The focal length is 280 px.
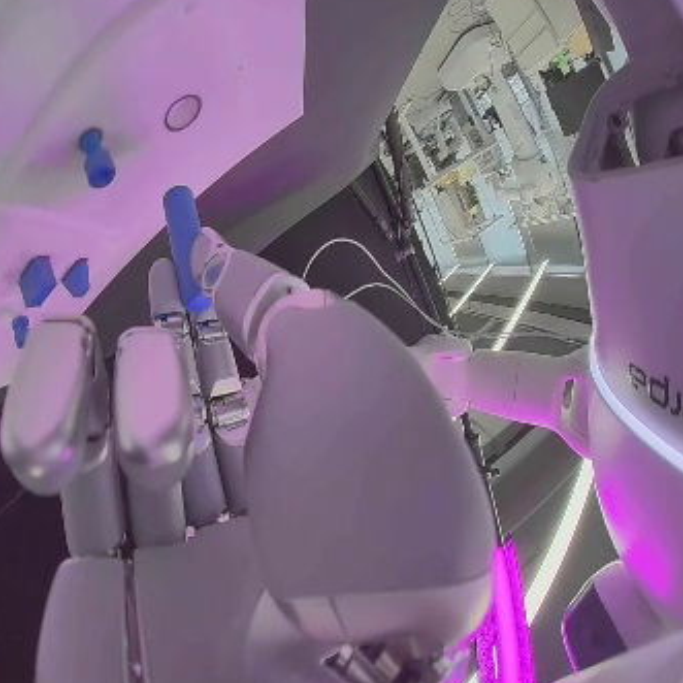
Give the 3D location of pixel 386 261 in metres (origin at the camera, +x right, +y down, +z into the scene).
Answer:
(0.115, -0.158, 0.690)

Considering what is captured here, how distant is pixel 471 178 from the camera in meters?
2.772

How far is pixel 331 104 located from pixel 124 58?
0.207m

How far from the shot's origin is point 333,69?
183 mm

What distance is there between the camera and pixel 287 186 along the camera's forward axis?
0.361 metres

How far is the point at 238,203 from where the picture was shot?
11.52 inches

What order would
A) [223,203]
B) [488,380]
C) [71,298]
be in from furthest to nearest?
[488,380] → [223,203] → [71,298]

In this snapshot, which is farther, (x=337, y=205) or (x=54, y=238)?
(x=337, y=205)

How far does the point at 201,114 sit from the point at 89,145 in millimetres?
69

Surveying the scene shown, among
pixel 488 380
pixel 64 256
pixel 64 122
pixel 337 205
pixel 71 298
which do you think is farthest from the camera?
pixel 337 205

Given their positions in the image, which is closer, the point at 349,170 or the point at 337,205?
the point at 349,170

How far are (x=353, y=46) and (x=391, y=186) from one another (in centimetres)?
56.5

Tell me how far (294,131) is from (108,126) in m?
0.182

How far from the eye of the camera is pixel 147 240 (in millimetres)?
201

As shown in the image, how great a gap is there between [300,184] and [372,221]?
12.83 inches

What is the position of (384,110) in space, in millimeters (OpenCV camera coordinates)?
(70, -248, 335)

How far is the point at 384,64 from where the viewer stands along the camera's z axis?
0.224 meters

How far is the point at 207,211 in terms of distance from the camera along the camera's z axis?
24.9 cm

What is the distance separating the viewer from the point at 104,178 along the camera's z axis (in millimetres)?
80

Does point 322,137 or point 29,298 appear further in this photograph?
point 322,137

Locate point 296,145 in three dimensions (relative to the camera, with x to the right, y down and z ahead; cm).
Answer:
(-4.1, -16.4, 26.3)

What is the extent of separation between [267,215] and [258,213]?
0.039m

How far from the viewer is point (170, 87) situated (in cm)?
9.4
